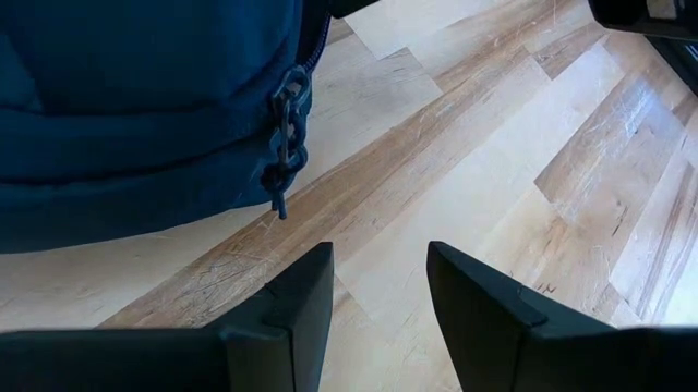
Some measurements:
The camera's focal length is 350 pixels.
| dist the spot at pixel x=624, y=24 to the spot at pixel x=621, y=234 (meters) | 0.208 |
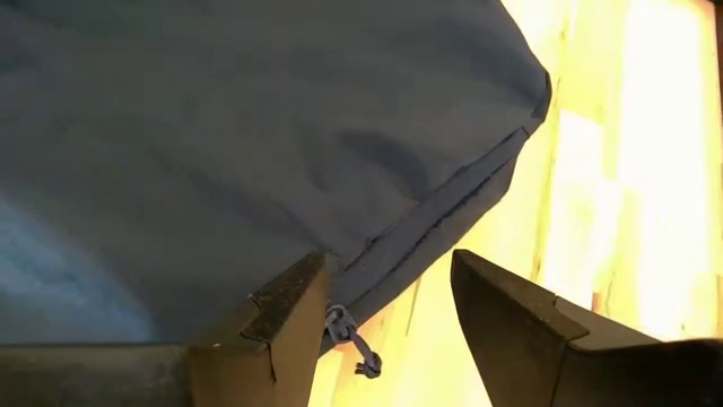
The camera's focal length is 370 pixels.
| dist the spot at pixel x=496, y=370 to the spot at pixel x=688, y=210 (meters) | 0.369 |
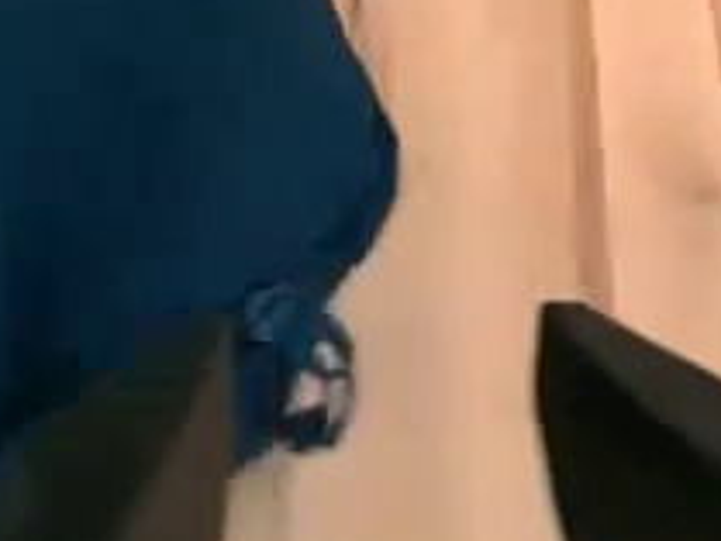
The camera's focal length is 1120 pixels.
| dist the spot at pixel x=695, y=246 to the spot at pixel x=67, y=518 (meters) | 0.312 |
